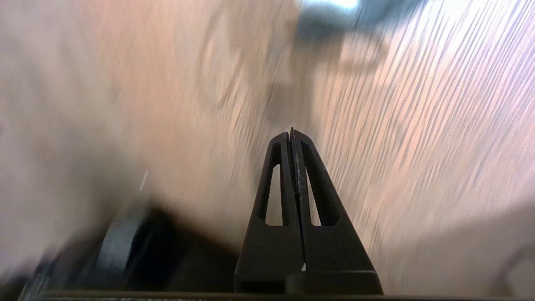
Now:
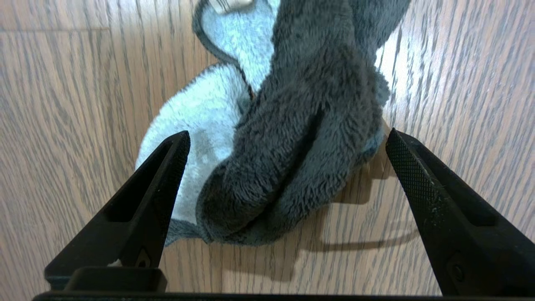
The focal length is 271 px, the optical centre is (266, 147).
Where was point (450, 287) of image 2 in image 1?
on the gripper
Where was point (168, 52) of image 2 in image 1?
out of view
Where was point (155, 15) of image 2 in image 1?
out of view
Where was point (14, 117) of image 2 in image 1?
out of view
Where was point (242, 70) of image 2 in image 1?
out of view
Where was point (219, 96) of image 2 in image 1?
out of view
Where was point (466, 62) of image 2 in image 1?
out of view
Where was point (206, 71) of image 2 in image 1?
out of view
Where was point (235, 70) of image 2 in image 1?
out of view
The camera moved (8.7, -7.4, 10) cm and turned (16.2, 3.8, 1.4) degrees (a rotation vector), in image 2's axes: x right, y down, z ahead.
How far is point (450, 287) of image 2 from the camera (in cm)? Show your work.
Same point in image 1: it moves with the camera, so can't triangulate
Depth by eye ≈ 7.5 cm
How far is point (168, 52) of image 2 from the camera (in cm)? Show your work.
Same point in image 1: out of view, so can't triangulate
Depth by eye ≈ 16.9 cm
